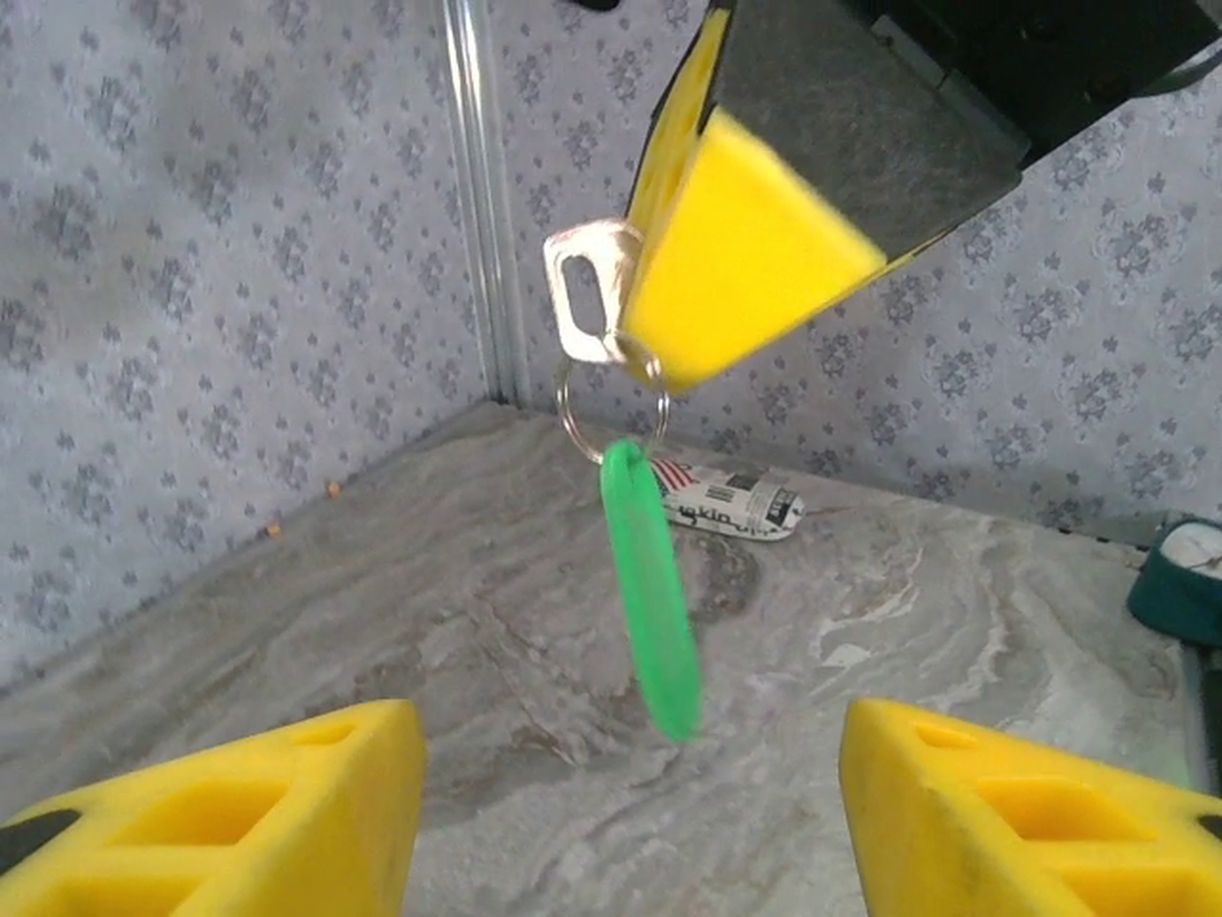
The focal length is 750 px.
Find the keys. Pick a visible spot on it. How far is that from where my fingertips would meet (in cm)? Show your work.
Where the fingertips would meet: at (630, 741), depth ≈ 9.3 cm
Keys: at (650, 593), depth ≈ 11.5 cm
Ahead = object depth - fingertip depth = 11.5 - 9.3 = 2.2 cm
Right of the fingertips ≈ 0.3 cm
Down from the fingertips ≈ -1.5 cm
Total distance = sqrt(ahead^2 + right^2 + down^2) = sqrt(2.2^2 + 0.3^2 + (-1.5)^2) = 2.7 cm
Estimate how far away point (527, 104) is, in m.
0.81
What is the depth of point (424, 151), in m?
0.81
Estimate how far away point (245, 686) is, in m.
0.53
